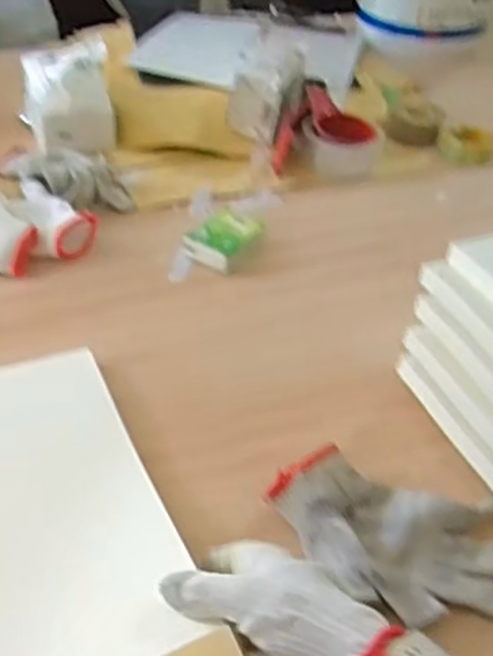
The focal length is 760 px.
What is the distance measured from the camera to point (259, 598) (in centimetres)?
40.0

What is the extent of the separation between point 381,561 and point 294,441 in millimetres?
129

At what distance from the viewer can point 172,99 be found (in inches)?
40.38

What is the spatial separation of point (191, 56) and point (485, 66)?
1.437 ft

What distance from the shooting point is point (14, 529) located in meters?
0.504

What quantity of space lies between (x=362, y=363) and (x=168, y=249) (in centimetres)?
24.9

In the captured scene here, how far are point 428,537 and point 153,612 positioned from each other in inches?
8.15

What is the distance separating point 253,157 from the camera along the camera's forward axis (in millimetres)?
965

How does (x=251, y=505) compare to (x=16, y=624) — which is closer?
(x=16, y=624)

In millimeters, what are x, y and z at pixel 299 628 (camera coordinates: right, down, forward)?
(28, 155, 383)

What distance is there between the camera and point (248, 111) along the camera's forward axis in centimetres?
97.6

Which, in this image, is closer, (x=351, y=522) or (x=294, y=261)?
(x=351, y=522)

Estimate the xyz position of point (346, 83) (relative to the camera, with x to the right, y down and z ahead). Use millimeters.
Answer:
(140, -348, 1124)

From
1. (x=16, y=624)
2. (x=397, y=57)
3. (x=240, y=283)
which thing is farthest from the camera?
(x=397, y=57)

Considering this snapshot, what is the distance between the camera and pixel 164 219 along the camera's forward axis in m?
0.851

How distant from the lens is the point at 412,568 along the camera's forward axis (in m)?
0.521

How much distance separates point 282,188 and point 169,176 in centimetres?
13.7

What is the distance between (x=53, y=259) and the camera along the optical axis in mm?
773

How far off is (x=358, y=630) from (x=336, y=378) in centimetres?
30.9

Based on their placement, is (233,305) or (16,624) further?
(233,305)

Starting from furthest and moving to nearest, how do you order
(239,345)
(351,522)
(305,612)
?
(239,345) > (351,522) > (305,612)

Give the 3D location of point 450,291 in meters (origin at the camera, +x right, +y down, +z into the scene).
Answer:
(0.150, -0.026, 0.577)

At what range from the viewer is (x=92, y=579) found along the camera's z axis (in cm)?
46.7
